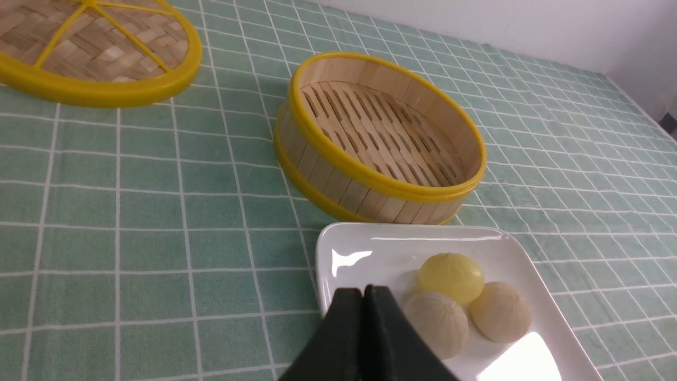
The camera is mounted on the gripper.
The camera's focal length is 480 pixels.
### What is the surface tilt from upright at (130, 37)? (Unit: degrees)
~78 deg.

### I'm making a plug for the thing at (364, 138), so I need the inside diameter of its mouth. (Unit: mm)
~203 millimeters.

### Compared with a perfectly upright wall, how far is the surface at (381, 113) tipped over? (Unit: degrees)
~84 deg.

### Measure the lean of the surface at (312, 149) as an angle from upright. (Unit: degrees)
~1 deg.

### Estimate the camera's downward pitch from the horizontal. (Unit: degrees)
~40 deg.

